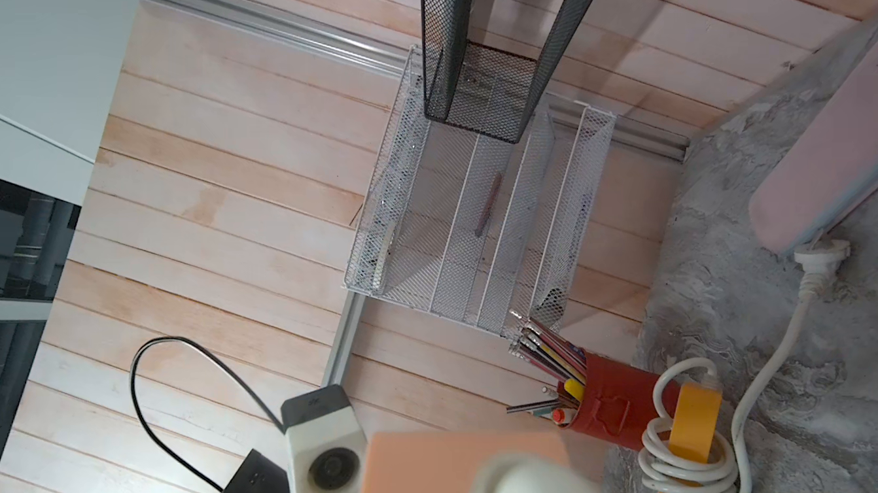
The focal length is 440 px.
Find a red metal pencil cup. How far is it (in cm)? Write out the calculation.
Position in the image: (618, 408)
Edge pixels: (604, 440), (628, 366)
Size in pixels = √((628 - 604)² + (440 - 366)²) = 78 px
Physical size ≈ 8.4 cm
Depth = focal length · physical size / size in pixels = 440 · 8.4 / 78 = 47.4 cm
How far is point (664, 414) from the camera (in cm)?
43.1
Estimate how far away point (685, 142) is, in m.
0.687
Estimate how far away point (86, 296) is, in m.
0.750
